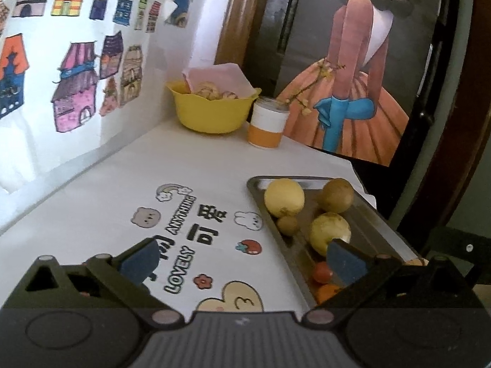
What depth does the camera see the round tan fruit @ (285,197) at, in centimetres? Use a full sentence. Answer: The z-distance from the camera to the round tan fruit @ (285,197) is 33.9 centimetres.
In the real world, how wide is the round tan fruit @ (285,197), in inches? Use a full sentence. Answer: The true width of the round tan fruit @ (285,197) is 2.1 inches.
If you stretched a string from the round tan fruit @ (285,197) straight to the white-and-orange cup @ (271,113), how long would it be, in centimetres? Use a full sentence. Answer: As the crow flies, the round tan fruit @ (285,197) to the white-and-orange cup @ (271,113) is 26.5 centimetres.
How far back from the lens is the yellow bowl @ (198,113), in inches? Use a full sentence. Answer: In this image, the depth of the yellow bowl @ (198,113) is roughly 21.0 inches.
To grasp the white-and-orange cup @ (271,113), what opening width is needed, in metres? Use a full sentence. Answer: Edge to edge, the white-and-orange cup @ (271,113) spans 0.075 metres.
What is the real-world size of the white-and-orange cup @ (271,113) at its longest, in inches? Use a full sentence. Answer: At its longest, the white-and-orange cup @ (271,113) measures roughly 4.5 inches.
